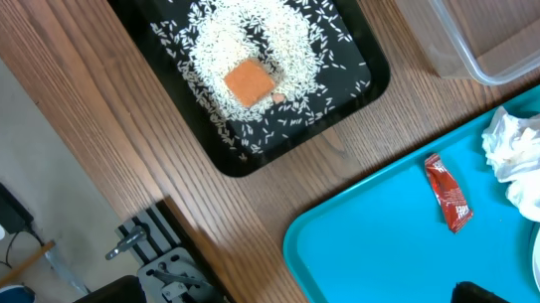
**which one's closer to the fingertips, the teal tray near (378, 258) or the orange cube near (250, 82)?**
The orange cube.

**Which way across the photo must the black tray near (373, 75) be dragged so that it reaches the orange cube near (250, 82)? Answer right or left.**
Left.

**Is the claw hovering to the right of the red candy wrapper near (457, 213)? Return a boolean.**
False

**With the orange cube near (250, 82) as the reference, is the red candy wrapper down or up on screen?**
Down.

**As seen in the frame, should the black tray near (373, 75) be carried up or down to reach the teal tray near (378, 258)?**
Down.

